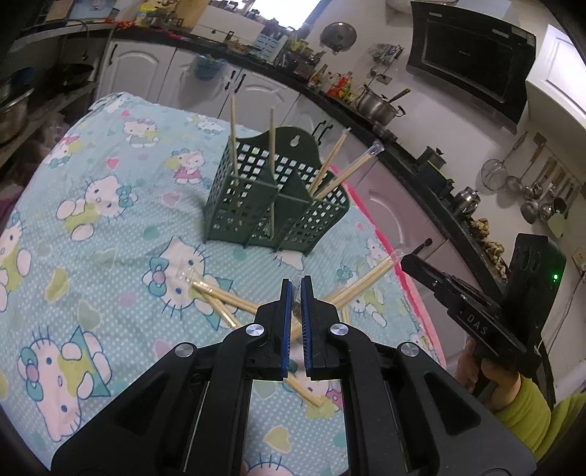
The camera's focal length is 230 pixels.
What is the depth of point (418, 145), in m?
1.153
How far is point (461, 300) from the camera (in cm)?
13.0
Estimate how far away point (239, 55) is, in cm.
112.2
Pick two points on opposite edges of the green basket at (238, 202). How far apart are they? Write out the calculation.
Physical size ≈ 17.3 cm
Edge pixels: (271, 247), (287, 126)
Apparent size = sqrt((287 - 271)^2 + (247 - 126)^2) = 122 px
